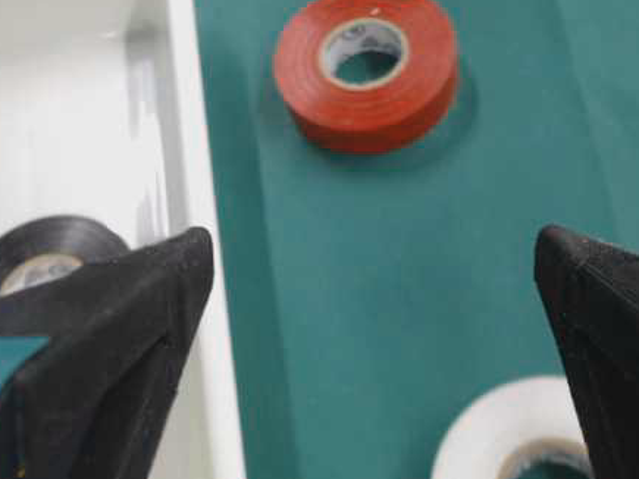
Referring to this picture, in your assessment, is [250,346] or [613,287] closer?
[613,287]

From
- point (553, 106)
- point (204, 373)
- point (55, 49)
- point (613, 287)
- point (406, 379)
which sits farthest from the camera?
point (55, 49)

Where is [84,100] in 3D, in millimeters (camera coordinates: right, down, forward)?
(-103, -61, 410)

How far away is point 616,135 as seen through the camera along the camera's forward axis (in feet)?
1.181

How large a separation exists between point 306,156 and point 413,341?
0.092 m

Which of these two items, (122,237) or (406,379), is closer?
(406,379)

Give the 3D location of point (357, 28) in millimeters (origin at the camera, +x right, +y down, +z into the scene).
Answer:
(16, -87, 384)

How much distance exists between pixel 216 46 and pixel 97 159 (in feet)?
0.240

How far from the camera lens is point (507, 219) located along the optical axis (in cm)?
35.2

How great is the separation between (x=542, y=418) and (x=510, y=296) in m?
0.054

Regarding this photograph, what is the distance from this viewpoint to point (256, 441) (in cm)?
32.8

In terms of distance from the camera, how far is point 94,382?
0.375 ft

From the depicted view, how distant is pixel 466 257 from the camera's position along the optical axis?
0.347m

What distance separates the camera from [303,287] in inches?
13.89

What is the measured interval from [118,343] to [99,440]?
0.020 m

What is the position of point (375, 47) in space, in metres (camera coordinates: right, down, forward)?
(0.024, -0.082, 0.396)

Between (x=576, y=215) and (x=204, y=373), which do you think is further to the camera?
(x=576, y=215)

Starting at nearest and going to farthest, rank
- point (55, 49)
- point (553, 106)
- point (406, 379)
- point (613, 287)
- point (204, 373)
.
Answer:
point (613, 287), point (204, 373), point (406, 379), point (553, 106), point (55, 49)

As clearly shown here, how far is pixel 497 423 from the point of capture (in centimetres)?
29.9

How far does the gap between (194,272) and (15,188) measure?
0.263 meters

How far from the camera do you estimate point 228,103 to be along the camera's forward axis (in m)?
0.398

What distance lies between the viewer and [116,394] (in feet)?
0.454

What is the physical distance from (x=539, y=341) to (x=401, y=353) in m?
0.049
